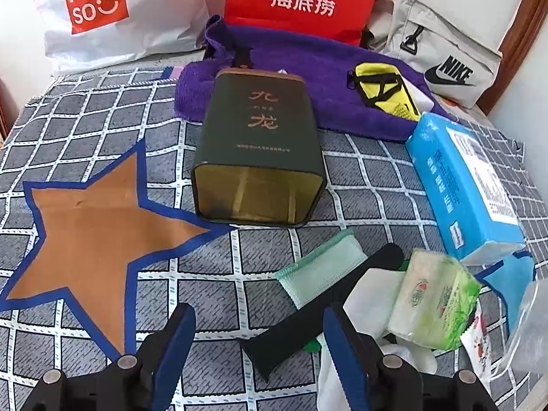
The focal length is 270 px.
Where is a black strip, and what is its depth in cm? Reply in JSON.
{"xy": [308, 321], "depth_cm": 16.2}
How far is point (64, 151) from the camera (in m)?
0.209
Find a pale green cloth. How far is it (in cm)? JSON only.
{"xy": [321, 269], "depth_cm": 18.1}
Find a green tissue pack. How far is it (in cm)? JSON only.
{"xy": [431, 298], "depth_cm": 13.1}
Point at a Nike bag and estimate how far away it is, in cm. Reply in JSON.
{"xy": [435, 53], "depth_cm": 32.3}
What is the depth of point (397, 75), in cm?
28.6
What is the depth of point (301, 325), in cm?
16.1
